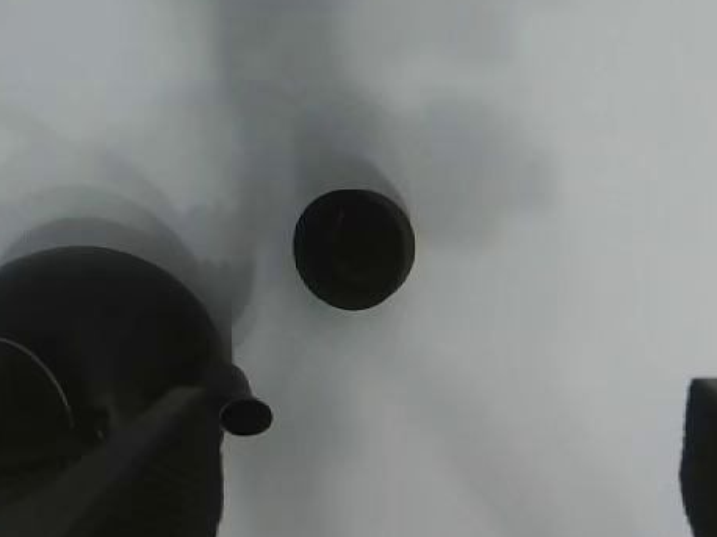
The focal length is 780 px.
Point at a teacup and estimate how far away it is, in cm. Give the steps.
Location: (353, 246)
Endpoints: (295, 249), (414, 249)
Apparent size = 414 - 295 = 119 px
Real size ≈ 4.9 cm
Depth = focal length * real size / apparent size = 780 * 4.9 / 119 = 32.1 cm
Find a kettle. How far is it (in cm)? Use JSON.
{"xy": [74, 365], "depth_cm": 27.6}
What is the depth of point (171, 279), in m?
0.33
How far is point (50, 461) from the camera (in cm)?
25.6
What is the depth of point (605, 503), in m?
0.33
